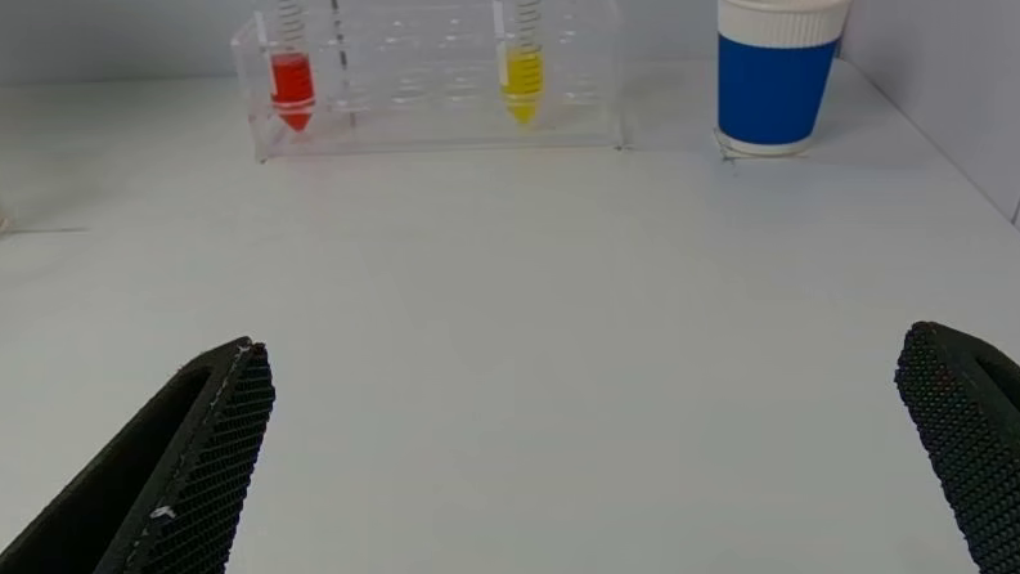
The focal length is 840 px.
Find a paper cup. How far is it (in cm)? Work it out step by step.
Position in the image: (756, 63)
Edge pixels: (718, 64), (830, 64)
Size in pixels = 830 - 718 = 112 px
True size ≈ 6.3 cm
Distance = focal length * true size / size in pixels = 840 * 6.3 / 112 = 47.2 cm
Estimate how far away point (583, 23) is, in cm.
65.0
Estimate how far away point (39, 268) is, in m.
0.438
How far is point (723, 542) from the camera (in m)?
0.276
